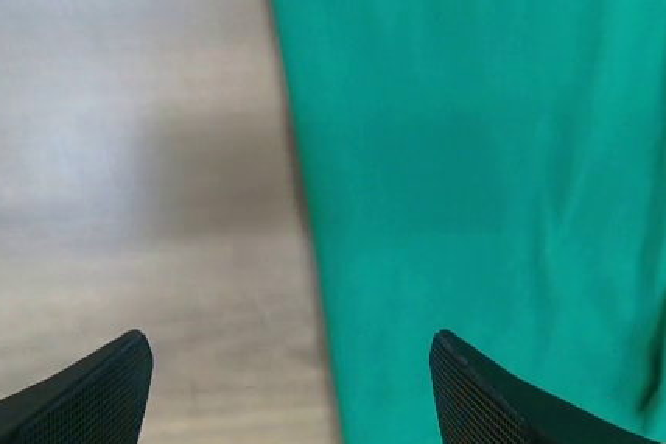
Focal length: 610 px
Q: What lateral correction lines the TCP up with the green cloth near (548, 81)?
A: 77 millimeters to the right.
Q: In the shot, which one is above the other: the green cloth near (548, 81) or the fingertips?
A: The green cloth near (548, 81).
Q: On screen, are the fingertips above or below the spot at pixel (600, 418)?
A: Above.
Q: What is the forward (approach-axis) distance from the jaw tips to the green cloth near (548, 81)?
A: 78 millimeters.
